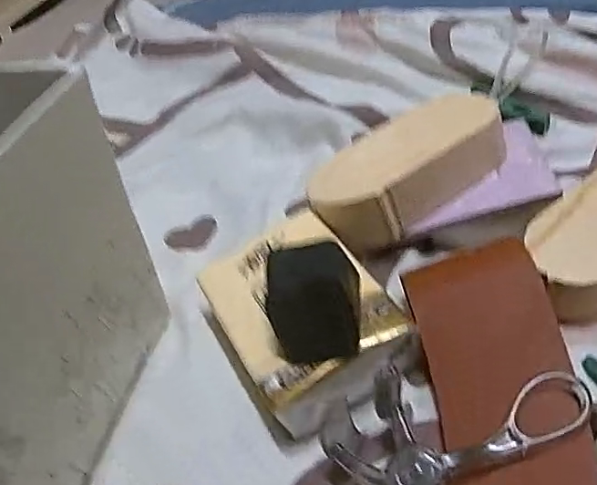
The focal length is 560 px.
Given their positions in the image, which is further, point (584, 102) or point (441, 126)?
point (584, 102)

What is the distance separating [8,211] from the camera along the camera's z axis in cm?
13.7

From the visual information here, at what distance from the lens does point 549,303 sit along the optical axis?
0.536 ft

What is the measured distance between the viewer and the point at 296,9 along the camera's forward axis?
39.2 centimetres

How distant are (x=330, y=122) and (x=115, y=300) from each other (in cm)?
14.8

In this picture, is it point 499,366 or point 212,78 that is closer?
point 499,366

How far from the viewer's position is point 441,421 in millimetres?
156

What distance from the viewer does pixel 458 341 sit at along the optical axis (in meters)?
0.166

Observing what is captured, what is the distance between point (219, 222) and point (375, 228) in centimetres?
8.6

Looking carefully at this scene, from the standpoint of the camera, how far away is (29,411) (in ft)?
0.496

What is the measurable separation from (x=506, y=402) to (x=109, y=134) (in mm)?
289

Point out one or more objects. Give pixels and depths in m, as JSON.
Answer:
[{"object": "brown leather sleeve", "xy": [497, 369], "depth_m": 0.156}, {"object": "black cube", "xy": [306, 305], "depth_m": 0.164}]

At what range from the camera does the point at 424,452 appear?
15.1 centimetres

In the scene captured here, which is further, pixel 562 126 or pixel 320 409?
pixel 562 126

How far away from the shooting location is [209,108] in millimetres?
332

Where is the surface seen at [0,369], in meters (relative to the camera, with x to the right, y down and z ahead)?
(-0.086, 0.031, 0.139)

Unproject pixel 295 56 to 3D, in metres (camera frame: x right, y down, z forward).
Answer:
(-0.006, -0.115, 0.333)

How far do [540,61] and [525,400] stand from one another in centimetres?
21.1
